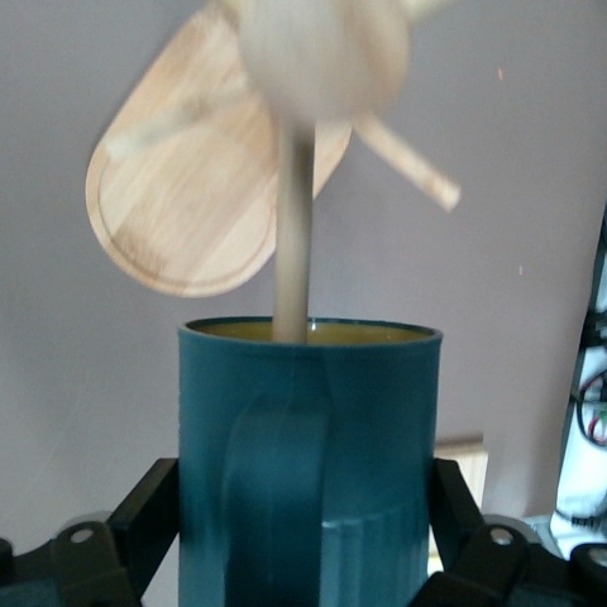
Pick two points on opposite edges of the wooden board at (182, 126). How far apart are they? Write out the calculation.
True span: about 18.1 cm
Edge pixels: (182, 29), (182, 295)
Span in the image = 295 - 29 = 266 px
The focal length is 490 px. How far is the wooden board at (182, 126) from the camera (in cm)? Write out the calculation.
Distance from the camera = focal length * true span / span in the image = 490 * 18.1 / 266 = 33.3 cm
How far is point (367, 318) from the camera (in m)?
0.420
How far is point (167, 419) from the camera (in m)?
0.439
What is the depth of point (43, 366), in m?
0.401
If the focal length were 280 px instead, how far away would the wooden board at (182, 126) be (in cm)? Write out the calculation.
Distance from the camera = focal length * true span / span in the image = 280 * 18.1 / 266 = 19.1 cm
